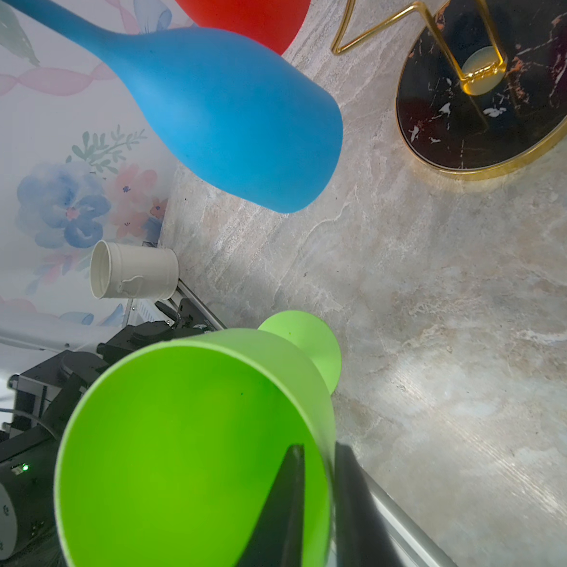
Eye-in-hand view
the green bowl @ <181, 454> is the destination; in depth from the camera, the white cup goes closer
For the green bowl @ <181, 454> versus the white cup in the camera frame, the vertical direction is down.
